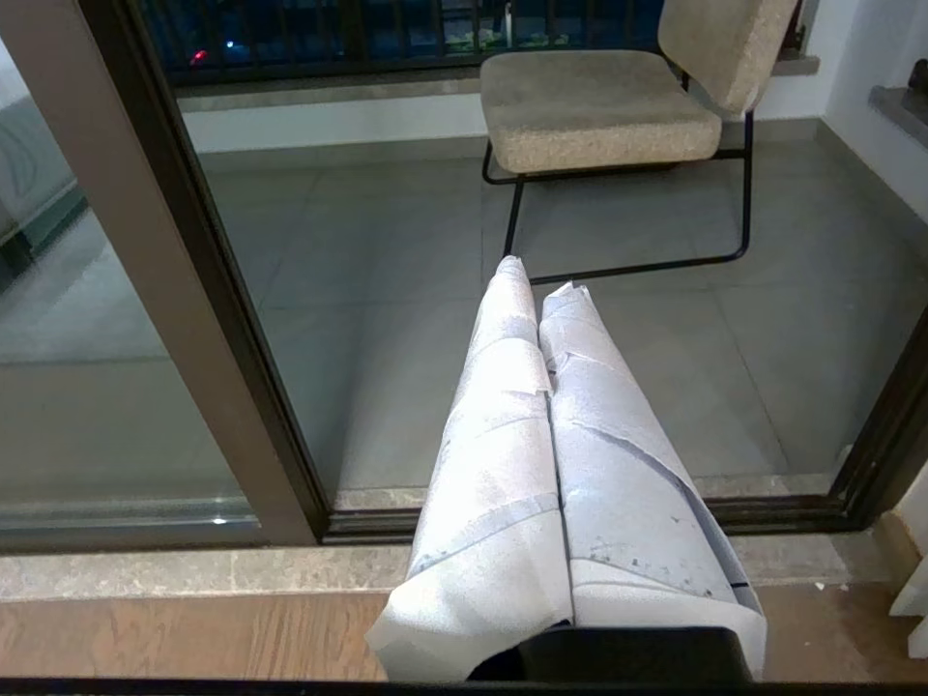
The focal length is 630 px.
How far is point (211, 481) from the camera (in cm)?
114.0
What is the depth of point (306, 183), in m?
2.123
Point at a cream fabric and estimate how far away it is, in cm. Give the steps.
Pixel: (586, 109)
Edge pixels: (484, 115), (695, 100)
Size in the image = sqrt((695 - 484)**2 + (115 - 100)**2) = 212 px
Actual size ~ 51.9 cm
Distance = focal length * actual size / size in the image = 630 * 51.9 / 212 = 154.2 cm
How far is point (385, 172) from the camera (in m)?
2.149
